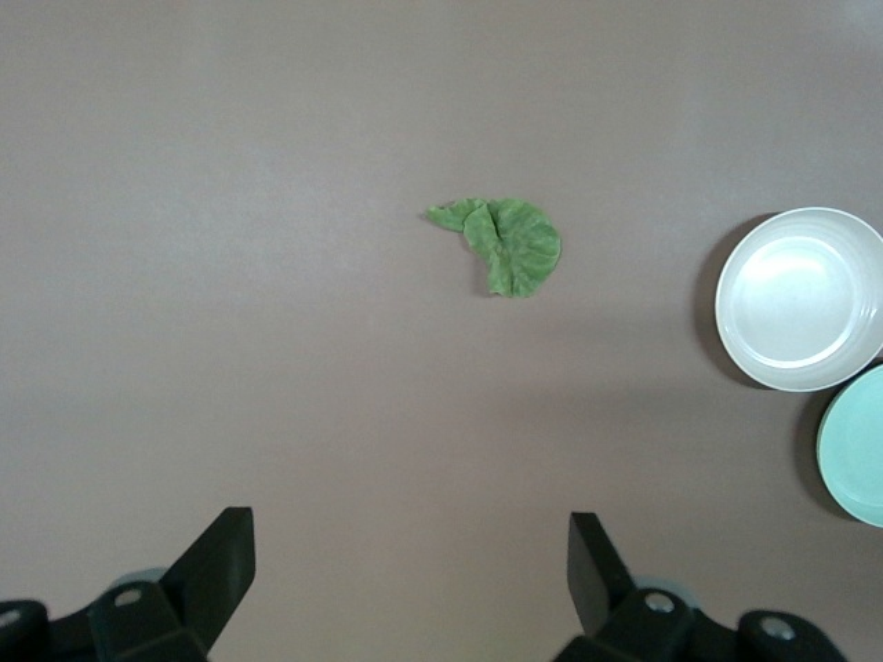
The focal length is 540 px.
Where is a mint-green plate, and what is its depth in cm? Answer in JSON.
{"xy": [850, 433], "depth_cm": 60.3}
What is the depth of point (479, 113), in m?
0.568
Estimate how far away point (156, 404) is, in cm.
60.7
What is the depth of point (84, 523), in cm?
62.5
